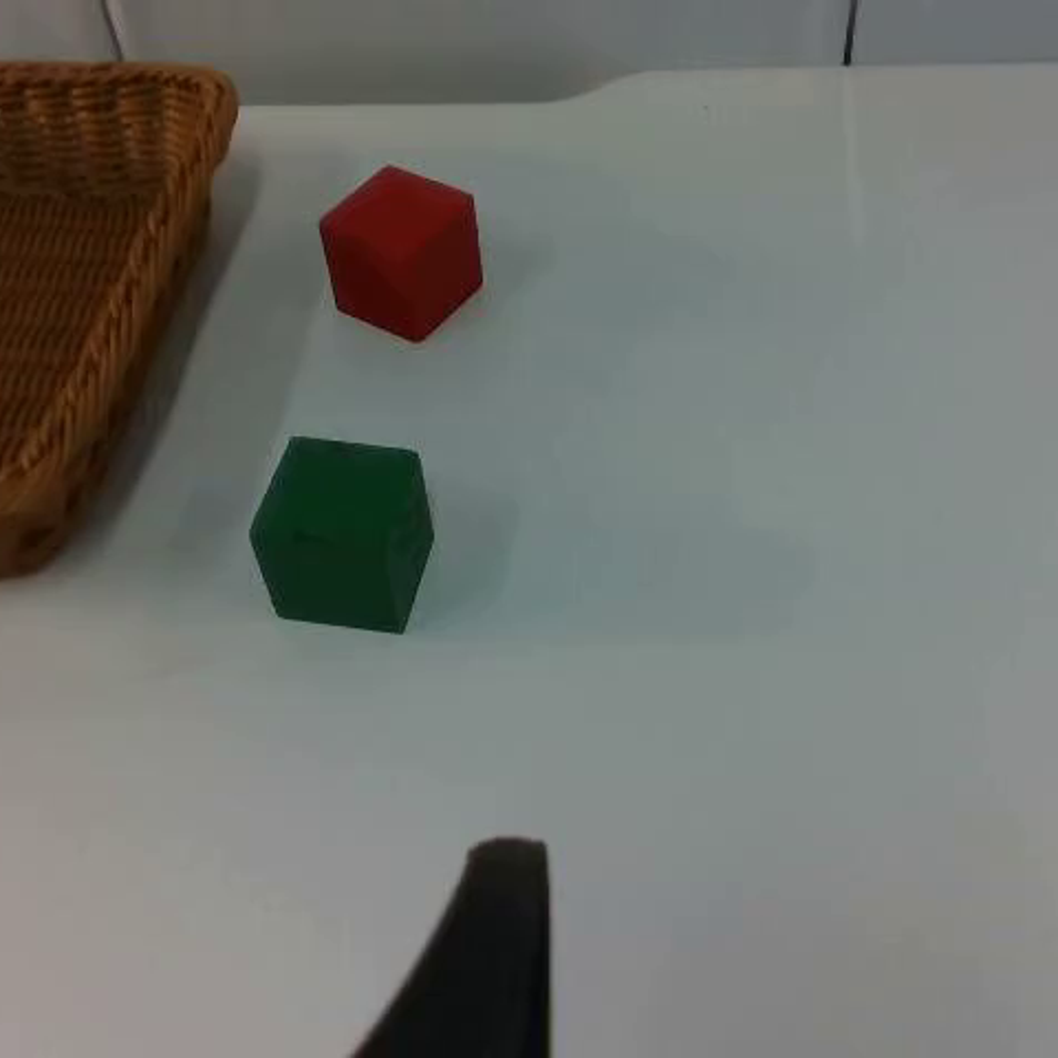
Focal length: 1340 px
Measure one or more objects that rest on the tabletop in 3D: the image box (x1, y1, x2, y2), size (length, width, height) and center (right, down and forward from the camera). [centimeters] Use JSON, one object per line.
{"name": "green cube", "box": [249, 436, 434, 633], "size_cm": [5.3, 4.7, 4.9], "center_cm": [-6.5, 0.5, 49.1]}

